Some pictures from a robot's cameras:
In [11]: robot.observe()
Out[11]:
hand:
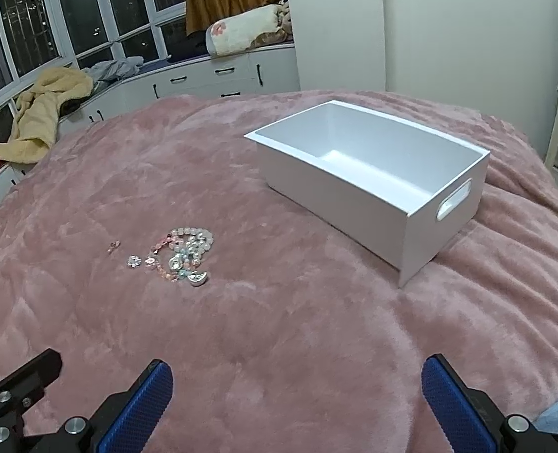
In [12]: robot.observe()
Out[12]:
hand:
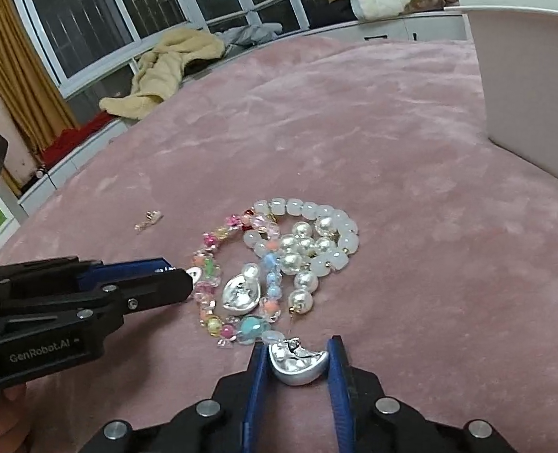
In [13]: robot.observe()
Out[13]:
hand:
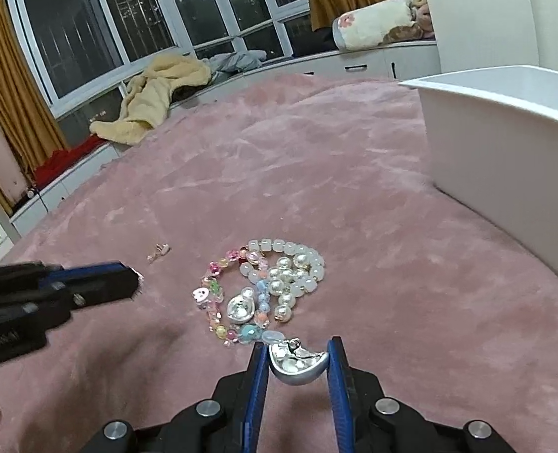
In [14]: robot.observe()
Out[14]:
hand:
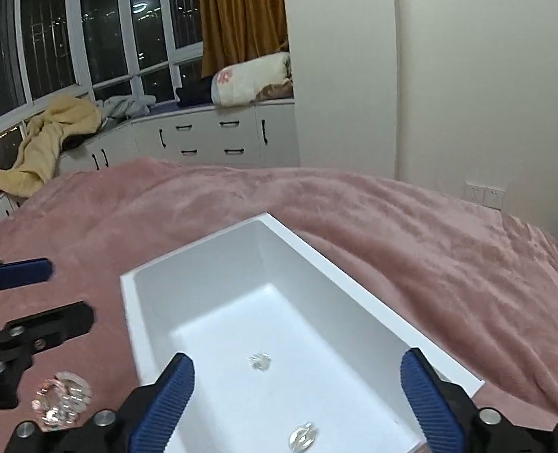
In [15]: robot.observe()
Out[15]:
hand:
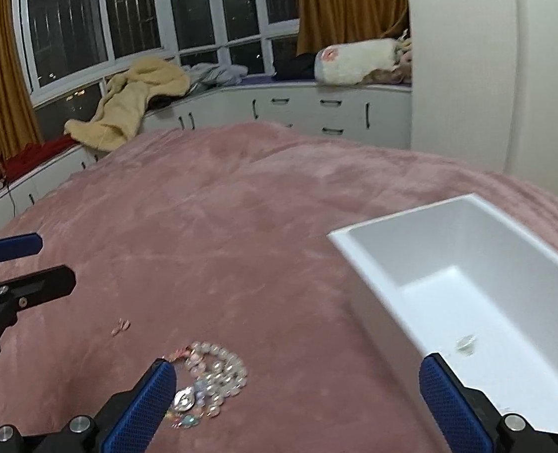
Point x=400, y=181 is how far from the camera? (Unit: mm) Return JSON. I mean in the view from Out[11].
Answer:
{"answer_mm": 448}
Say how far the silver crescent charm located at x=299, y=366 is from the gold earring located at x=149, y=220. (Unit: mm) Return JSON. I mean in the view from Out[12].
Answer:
{"answer_mm": 196}
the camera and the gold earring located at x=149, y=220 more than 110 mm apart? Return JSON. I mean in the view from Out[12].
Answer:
{"answer": true}
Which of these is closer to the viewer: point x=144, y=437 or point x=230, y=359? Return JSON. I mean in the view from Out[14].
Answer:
{"answer": "point x=144, y=437"}
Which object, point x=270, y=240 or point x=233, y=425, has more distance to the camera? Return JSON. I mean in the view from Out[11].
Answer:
{"answer": "point x=270, y=240"}
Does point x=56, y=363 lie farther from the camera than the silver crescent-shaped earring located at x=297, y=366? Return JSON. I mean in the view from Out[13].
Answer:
{"answer": true}
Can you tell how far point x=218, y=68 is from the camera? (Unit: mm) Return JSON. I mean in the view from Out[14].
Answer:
{"answer_mm": 2045}
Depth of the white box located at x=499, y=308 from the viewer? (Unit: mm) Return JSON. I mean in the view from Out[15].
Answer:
{"answer_mm": 263}
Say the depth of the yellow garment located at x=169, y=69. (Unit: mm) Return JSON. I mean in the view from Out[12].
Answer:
{"answer_mm": 1630}
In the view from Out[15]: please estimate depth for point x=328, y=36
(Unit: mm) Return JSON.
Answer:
{"answer_mm": 1774}
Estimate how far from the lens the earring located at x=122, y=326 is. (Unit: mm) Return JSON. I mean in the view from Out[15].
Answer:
{"answer_mm": 327}
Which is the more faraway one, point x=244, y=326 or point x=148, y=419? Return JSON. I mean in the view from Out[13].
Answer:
{"answer": "point x=244, y=326"}
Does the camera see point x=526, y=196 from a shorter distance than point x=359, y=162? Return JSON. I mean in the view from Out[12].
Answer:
{"answer": true}
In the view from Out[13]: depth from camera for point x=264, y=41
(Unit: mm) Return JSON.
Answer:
{"answer_mm": 2424}
